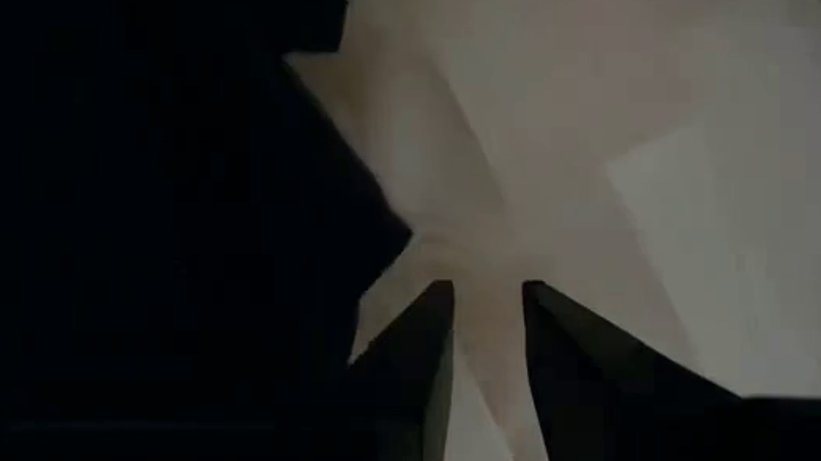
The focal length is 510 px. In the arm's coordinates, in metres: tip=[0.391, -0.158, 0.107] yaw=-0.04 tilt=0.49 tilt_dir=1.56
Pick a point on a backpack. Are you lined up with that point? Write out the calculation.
Backpack: pixel (109, 210)
Spot straight below the gripper: (459, 296)
Offset right in the picture ≈ -0.114 m
Offset up in the picture ≈ 0.027 m
Picture right, in the arm's axes = (cos(yaw), sin(yaw)) = (cos(-0.04), sin(-0.04)) = (0.999, -0.040)
Picture up, in the arm's axes = (-sin(yaw), cos(yaw)) = (0.040, 0.999)
Move = offset right × picture right + offset up × picture up = -0.114 × (0.999, -0.040) + 0.027 × (0.040, 0.999) = (-0.113, 0.032) m
Goal = tip + move = (0.391, -0.158) + (-0.113, 0.032) = (0.278, -0.126) m
Distance to move = √((-0.113)² + 0.032²) = 0.117 m
Lined up (within 0.02 m)? 0.117 ≥ 0.02, so no
